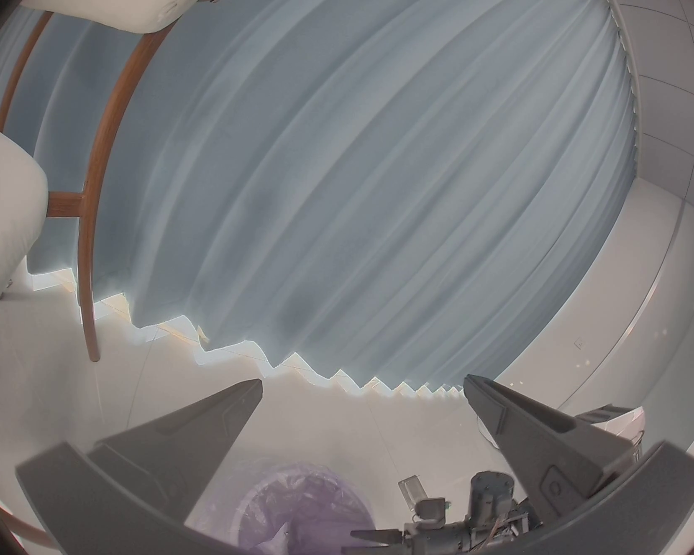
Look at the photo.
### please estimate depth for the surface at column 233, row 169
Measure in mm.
about 364 millimetres

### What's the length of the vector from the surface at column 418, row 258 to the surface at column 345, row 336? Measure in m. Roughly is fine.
about 0.34 metres

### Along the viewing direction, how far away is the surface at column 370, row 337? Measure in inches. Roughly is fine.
about 27 inches

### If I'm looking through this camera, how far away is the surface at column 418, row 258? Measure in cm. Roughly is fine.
about 60 centimetres

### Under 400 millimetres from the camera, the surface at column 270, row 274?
no

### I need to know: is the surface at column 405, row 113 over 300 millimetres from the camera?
yes

